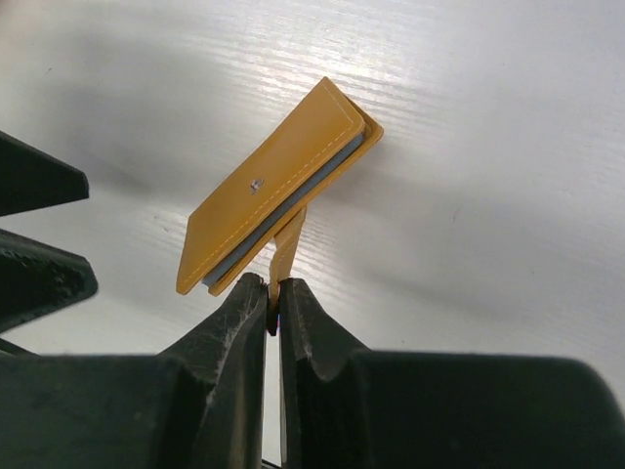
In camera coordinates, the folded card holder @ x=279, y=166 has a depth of 17 centimeters.
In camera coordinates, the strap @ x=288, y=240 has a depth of 16 centimeters.
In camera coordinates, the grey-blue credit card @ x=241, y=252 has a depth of 17 centimeters.
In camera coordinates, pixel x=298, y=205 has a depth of 16 centimeters.
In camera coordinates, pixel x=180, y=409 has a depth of 4 centimeters.
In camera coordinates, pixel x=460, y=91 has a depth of 21 centimeters.
